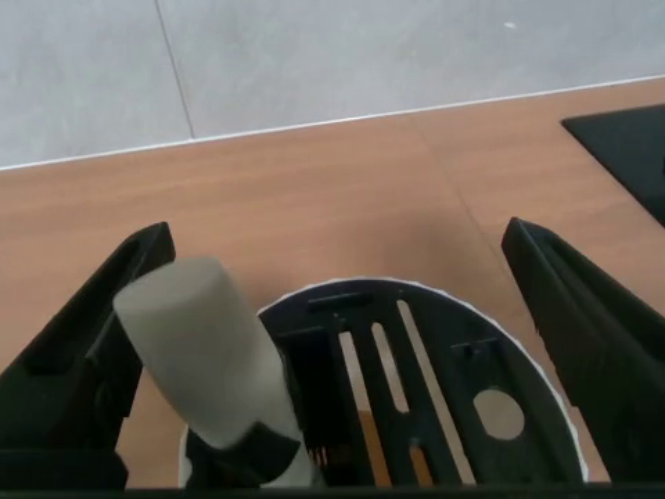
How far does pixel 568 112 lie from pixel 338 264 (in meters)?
0.45

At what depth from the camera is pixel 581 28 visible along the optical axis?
0.65 m

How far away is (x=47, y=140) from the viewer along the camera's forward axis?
591 millimetres

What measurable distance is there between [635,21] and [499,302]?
1.660 ft

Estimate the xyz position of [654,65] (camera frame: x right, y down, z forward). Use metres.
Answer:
(0.508, -0.291, 0.736)

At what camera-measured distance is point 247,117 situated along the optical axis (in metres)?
0.64

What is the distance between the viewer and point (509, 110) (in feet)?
2.23

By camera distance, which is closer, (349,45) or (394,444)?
(394,444)

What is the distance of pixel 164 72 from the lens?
0.56m

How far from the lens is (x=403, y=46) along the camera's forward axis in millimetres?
613

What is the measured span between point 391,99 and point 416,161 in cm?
11.7

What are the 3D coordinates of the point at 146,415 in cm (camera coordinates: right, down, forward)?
(-15.6, 13.8, 36.3)

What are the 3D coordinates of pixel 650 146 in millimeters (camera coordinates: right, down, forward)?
(417, -136, 610)

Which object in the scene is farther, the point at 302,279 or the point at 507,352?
the point at 302,279

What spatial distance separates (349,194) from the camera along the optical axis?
0.56 m

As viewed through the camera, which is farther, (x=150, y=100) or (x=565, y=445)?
(x=150, y=100)

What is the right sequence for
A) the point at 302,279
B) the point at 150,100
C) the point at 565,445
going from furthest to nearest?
the point at 150,100
the point at 302,279
the point at 565,445

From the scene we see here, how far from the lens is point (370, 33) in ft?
1.94

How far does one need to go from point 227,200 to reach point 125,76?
210 mm

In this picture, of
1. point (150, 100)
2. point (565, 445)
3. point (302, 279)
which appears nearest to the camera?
point (565, 445)

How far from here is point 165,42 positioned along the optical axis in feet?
1.77

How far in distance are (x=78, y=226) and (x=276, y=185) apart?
0.783ft

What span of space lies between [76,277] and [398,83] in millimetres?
492
